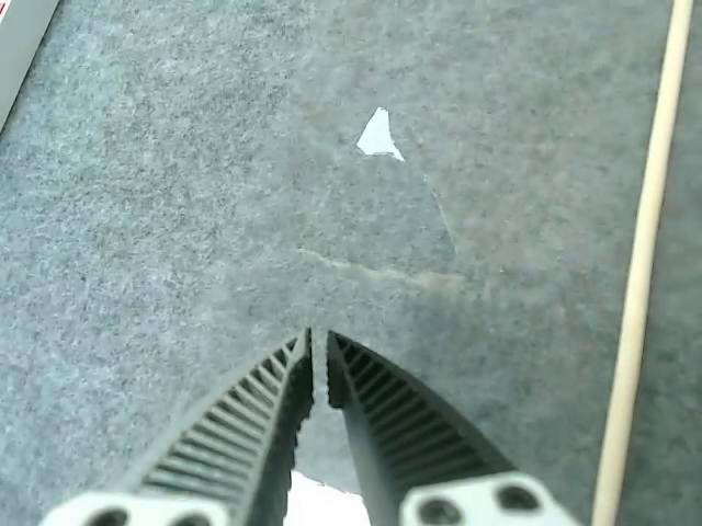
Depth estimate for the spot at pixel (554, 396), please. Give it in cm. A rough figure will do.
15
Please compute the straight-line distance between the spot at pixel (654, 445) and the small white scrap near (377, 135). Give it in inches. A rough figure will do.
5
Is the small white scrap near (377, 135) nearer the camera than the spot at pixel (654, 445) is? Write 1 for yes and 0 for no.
0
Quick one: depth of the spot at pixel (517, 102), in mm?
179
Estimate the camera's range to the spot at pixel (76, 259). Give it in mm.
213
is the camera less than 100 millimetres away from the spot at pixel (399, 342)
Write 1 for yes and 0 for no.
0
